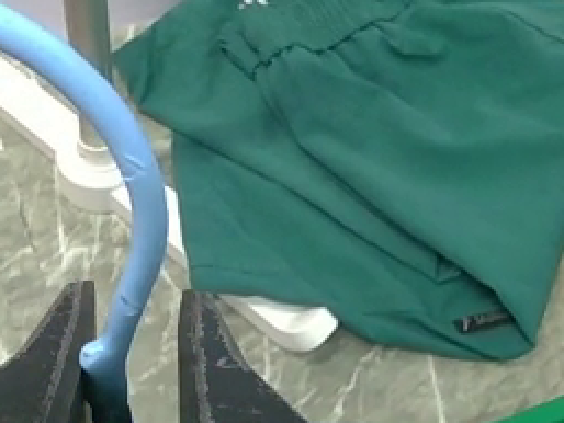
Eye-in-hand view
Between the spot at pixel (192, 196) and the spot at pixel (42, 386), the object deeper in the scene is the spot at pixel (192, 196).
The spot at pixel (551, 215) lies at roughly 56.9 centimeters from the camera.
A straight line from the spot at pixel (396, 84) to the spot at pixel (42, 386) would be 54.4 centimeters long.
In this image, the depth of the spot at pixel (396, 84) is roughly 61.8 centimeters.
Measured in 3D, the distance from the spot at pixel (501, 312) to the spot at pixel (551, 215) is 7.9 centimeters.
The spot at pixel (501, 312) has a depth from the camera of 53.2 centimeters.
